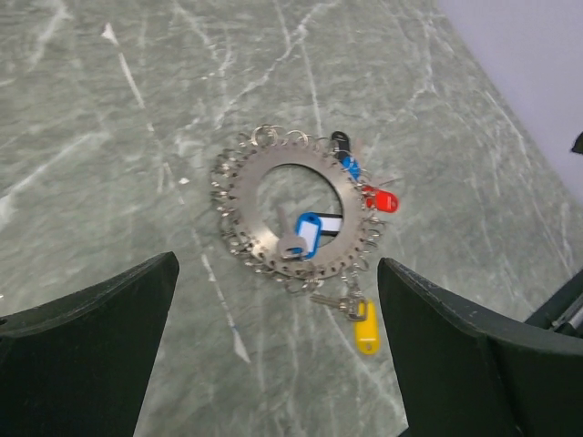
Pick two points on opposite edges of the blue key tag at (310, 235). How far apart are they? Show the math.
Real size ≈ 2.1 cm
Edge pixels: (297, 234), (320, 237)
Apparent size = √((320 - 297)² + (237 - 234)²) = 23 px
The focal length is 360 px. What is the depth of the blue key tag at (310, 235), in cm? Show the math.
Distance = focal length · real size / apparent size = 360 · 2.1 / 23 = 32.9 cm
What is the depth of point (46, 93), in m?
0.276
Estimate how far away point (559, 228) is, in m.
0.513
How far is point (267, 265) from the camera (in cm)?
29.0
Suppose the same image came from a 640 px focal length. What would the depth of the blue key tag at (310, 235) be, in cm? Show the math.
Distance = focal length · real size / apparent size = 640 · 2.1 / 23 = 58.4 cm
